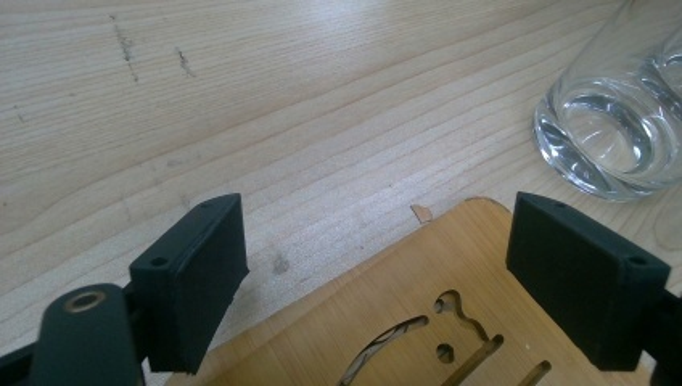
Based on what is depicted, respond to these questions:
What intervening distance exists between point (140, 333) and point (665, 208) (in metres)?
0.21

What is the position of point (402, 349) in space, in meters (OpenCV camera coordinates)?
(0.019, 0.050, 0.110)

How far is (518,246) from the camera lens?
0.302 ft

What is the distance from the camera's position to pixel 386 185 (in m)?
0.14

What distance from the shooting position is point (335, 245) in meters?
0.13

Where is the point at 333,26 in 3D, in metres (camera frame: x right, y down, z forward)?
(-0.004, -0.085, 0.177)

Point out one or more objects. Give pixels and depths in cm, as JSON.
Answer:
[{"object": "coaster", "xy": [419, 320], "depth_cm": 11.5}]

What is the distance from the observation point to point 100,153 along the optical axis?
13.0cm

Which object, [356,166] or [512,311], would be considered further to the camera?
[356,166]

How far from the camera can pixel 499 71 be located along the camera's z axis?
0.594 ft

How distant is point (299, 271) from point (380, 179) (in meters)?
0.05

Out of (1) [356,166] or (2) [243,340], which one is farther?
(1) [356,166]

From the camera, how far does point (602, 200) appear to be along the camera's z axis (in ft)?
0.51

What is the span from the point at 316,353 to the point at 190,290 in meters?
0.06

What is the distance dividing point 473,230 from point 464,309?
0.03 meters

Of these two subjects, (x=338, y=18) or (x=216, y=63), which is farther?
(x=338, y=18)

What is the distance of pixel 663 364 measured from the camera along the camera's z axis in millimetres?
62

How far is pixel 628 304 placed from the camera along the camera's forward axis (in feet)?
0.21
